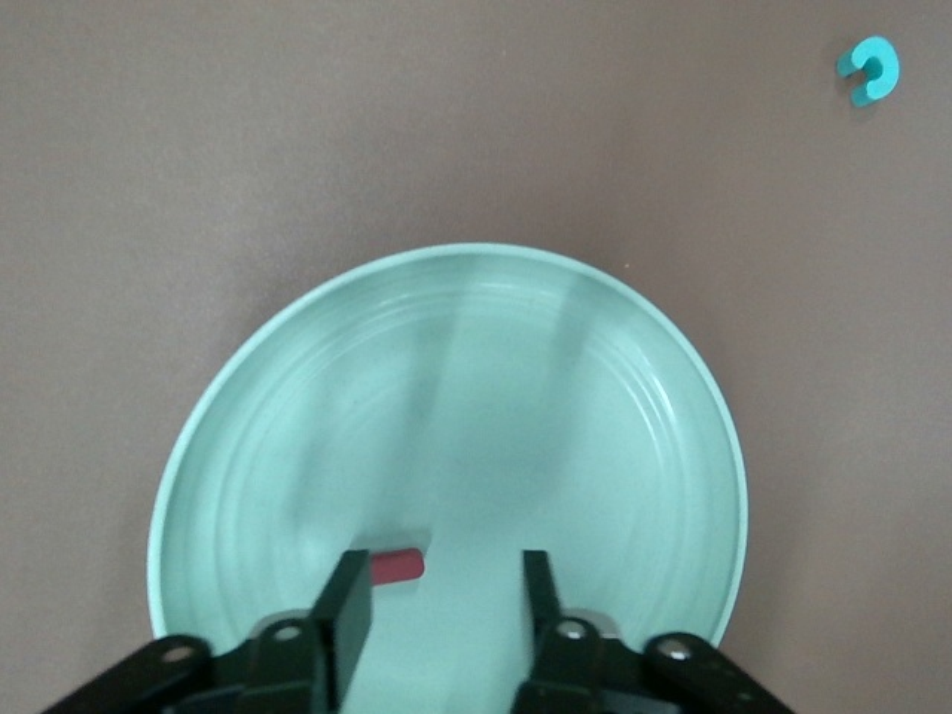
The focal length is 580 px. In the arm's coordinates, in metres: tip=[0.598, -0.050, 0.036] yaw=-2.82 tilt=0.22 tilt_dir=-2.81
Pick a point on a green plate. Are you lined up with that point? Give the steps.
Green plate: pixel (470, 405)
Where the gripper would land: (427, 533)
Gap right in the image ≈ 0.017 m
Gap up in the image ≈ 0.044 m
Image right, in the arm's axes = (cos(yaw), sin(yaw)) = (cos(-2.82), sin(-2.82)) = (-0.949, -0.316)
Image up, in the arm's axes = (-sin(yaw), cos(yaw)) = (0.316, -0.949)
Move = gap right × image right + gap up × image up = 0.017 × (-0.949, -0.316) + 0.044 × (0.316, -0.949) = (-0.002, -0.047) m
Target = tip + move = (0.598, -0.050) + (-0.002, -0.047) = (0.596, -0.097) m
Length of the move = √((-0.002)² + (-0.047)²) = 0.047 m
Lined up (within 0.02 m)? 0.047 ≥ 0.02, so no
